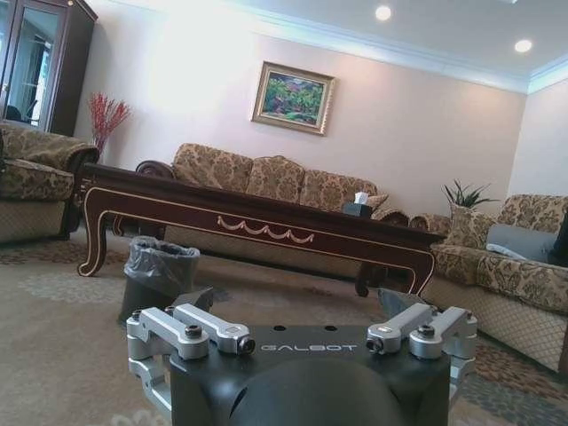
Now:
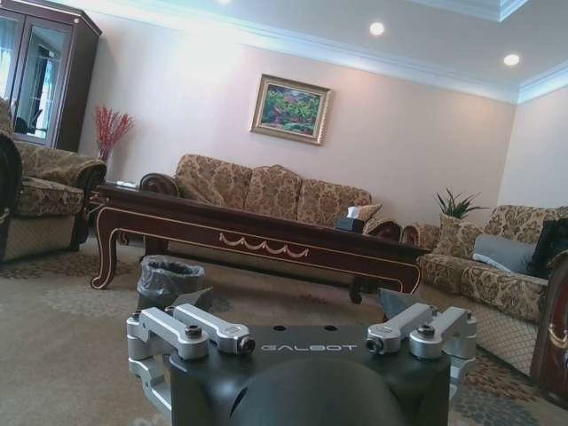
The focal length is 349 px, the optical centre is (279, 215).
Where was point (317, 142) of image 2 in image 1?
[320, 132]
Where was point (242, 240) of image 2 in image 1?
[242, 224]
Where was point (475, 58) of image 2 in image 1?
[485, 44]
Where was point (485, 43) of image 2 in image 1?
[497, 28]
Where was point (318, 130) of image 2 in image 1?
[321, 119]
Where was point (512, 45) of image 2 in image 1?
[522, 31]
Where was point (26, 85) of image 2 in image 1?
[19, 73]
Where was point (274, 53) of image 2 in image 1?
[276, 40]
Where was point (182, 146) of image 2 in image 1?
[181, 137]
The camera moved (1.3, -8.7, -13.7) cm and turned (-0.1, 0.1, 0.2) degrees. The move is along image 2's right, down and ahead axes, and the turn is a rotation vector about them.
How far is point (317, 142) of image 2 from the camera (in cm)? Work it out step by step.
In image 1: (320, 132)
Lens distortion: small
Without the rotation = (320, 132) rotated by (0.1, -0.1, -0.2) degrees = (319, 131)
Parallax in y = 131 - 142 = -11 px
Pixels from centre = 131 - 215 = -84 px
Depth = (focal length * move down - pixels from centre * move ahead) / parallax = (349 * (-8.7) - (-84) * (-13.7)) / (-11) = (-3036.3 - 1150.8) / (-11) = -4187.1 / (-11) = 380.6 cm
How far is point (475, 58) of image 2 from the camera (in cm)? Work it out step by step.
In image 1: (485, 44)
Lens distortion: small
Without the rotation = (485, 44) rotated by (0.1, -0.1, -0.2) degrees = (484, 43)
Parallax in y = 43 - 58 = -15 px
Pixels from centre = 43 - 215 = -172 px
Depth = (focal length * move down - pixels from centre * move ahead) / parallax = (349 * (-8.7) - (-172) * (-13.7)) / (-15) = (-3036.3 - 2356.4) / (-15) = -5392.7 / (-15) = 359.5 cm
